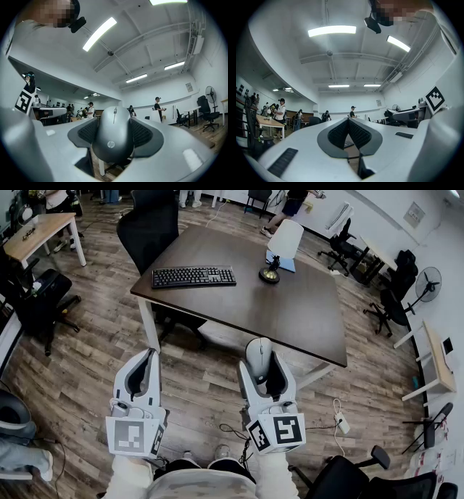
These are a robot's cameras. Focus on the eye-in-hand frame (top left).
Report the depth value at the spot at [65, 91]. Measure in metres. Tell me briefly. 4.83 m, roughly.
distance camera the spot at [117, 103]
Measure in metres. Tell me briefly. Roughly 5.10 m from the viewpoint.
How far is the spot at [156, 89] away from the spot at [93, 87]? Measure in metres. Answer in a sentence. I get 4.11 m.
